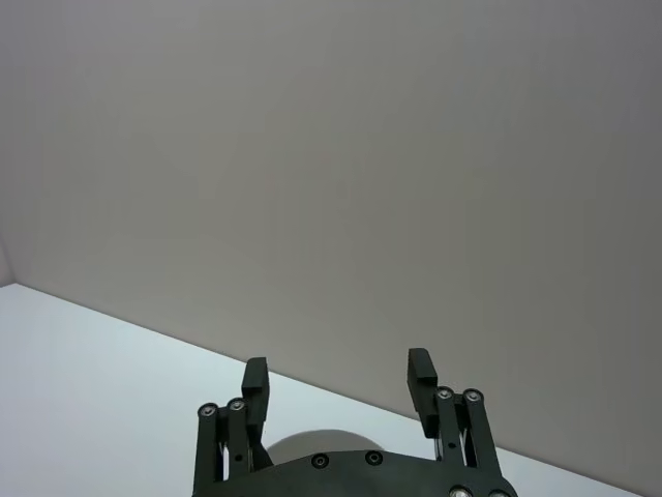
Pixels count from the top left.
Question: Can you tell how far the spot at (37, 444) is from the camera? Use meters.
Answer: 0.376 meters.

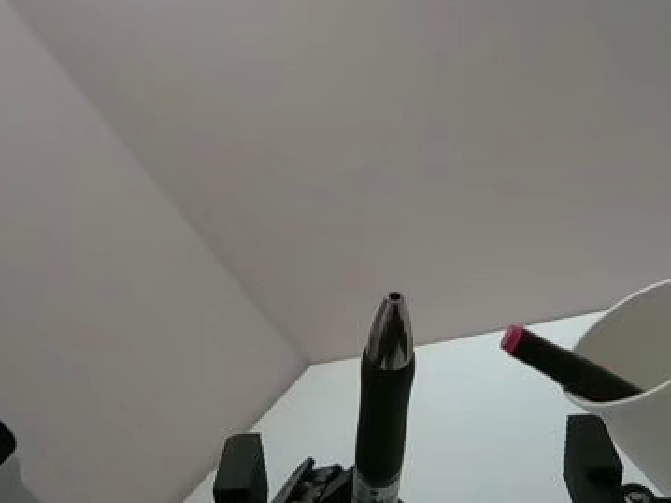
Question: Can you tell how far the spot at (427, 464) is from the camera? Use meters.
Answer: 0.607 meters.

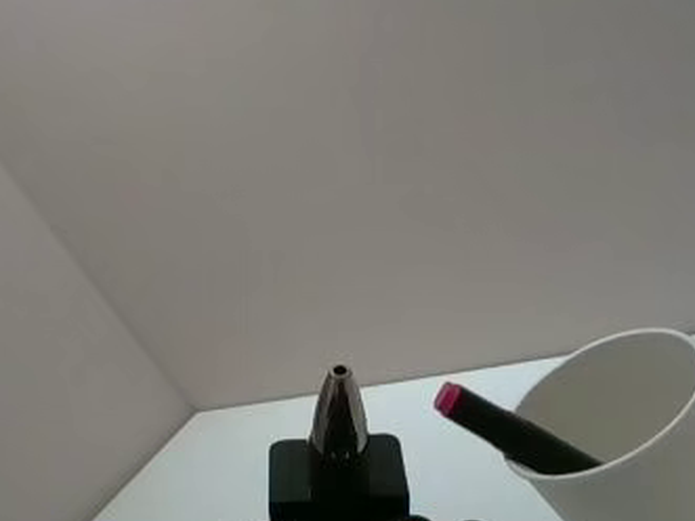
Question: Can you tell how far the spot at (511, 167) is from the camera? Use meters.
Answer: 0.550 meters.

